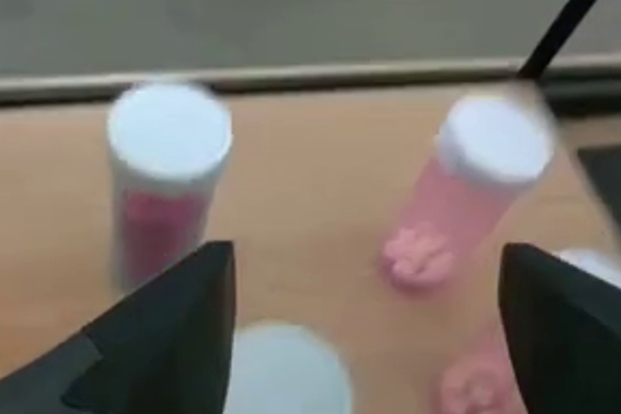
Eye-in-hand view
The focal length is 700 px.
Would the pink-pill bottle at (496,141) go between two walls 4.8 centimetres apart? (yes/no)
Yes

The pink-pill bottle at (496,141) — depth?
16.6 centimetres

